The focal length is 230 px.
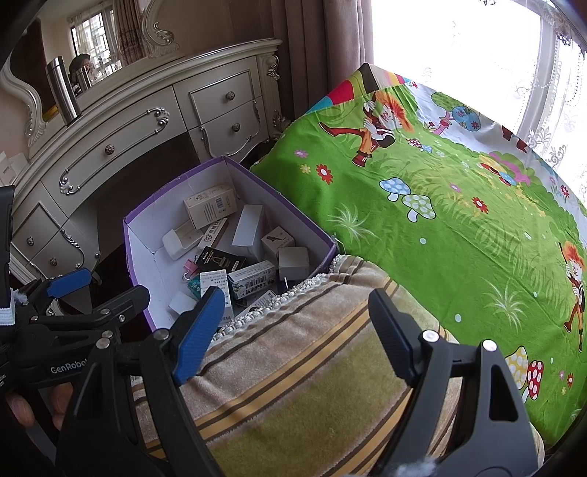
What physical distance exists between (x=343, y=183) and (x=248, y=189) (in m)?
0.18

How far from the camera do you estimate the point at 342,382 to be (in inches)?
4.30

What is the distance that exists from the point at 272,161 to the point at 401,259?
248mm

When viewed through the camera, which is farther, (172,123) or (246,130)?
(246,130)

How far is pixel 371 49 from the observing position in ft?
1.73

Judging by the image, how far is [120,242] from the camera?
3.074 feet

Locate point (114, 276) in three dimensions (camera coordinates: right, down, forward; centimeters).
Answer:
(-98.6, 26.5, 89.7)

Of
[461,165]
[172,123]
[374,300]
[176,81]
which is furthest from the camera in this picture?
[172,123]

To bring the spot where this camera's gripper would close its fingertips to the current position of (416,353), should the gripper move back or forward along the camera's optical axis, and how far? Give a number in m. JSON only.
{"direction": "back", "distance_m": 0.067}

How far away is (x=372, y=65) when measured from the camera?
412 millimetres

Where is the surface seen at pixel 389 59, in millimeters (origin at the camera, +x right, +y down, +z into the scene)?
(320, -586, 576)

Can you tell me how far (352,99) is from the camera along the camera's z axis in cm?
40.9

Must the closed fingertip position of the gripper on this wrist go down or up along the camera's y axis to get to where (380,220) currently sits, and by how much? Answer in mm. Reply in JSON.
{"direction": "up", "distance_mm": 46}

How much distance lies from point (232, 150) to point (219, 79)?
0.798ft

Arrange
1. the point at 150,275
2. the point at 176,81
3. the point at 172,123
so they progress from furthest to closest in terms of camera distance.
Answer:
the point at 172,123 > the point at 176,81 > the point at 150,275

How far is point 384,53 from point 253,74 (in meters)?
0.46

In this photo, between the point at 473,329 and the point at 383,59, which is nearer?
the point at 473,329

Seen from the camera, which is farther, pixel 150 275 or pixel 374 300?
pixel 150 275

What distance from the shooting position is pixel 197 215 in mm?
397

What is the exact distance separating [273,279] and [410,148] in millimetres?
374

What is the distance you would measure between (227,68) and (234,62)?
2.9 cm

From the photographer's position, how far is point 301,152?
0.35 meters

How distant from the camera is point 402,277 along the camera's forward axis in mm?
238

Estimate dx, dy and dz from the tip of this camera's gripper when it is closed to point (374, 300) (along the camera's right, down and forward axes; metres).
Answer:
(0.036, -0.001, -0.028)

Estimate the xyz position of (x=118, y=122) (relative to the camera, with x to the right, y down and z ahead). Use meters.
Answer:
(-0.455, -0.269, 0.390)

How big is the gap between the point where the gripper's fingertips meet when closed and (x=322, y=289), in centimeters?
6.6

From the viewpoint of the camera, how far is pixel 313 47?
0.53 metres
